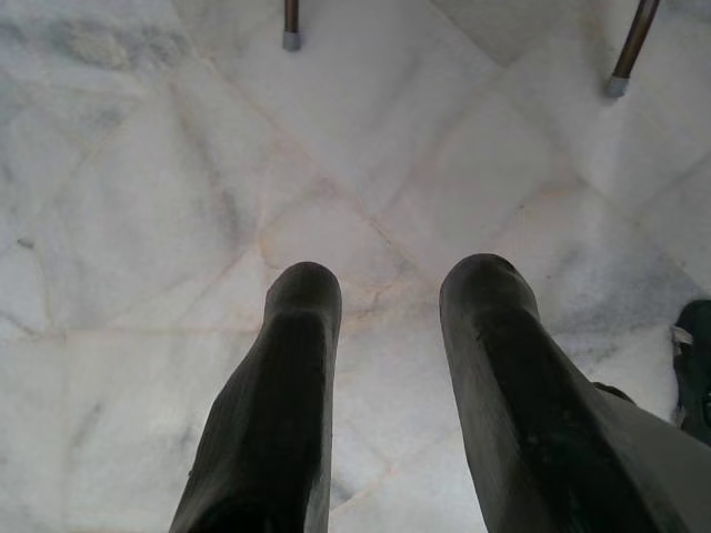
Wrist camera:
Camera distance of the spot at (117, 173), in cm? It's roughly 68.9 centimetres from the lens.
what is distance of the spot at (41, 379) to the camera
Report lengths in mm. 703 millimetres or so.
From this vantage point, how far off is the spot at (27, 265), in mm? Around 712 millimetres.
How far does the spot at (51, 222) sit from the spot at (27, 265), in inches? About 3.1 inches, straight-line.
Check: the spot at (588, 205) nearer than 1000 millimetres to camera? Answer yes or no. yes
